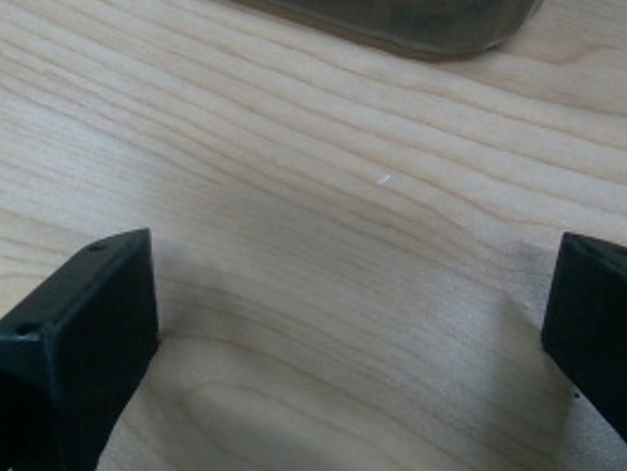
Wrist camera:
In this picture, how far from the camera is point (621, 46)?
around 0.143 m

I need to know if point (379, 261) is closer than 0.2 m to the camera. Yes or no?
yes

